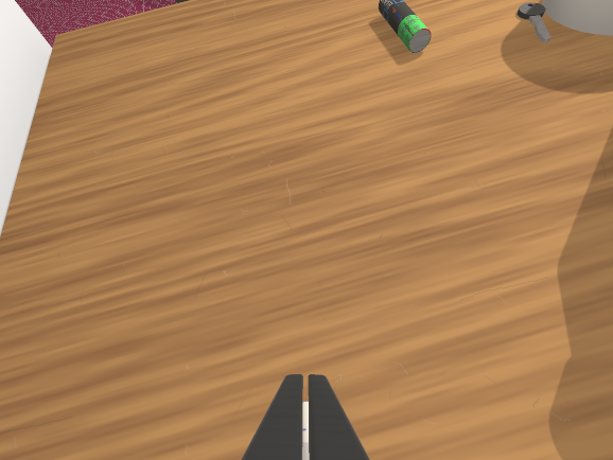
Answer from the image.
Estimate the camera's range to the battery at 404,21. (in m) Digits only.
0.255
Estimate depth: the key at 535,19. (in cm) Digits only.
26.0
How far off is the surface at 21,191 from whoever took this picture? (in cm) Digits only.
22.5
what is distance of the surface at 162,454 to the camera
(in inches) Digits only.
5.3
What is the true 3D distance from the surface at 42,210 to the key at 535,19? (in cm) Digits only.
39.5
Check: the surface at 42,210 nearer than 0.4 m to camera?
yes
